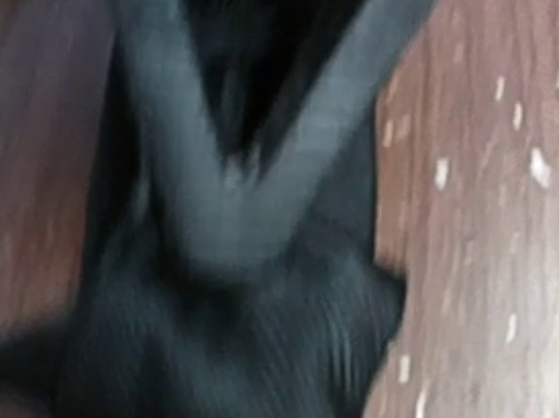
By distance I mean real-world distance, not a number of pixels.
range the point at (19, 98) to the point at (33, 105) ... 0.4 cm
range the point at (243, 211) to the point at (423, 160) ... 5.3 cm
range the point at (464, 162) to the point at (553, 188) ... 2.0 cm
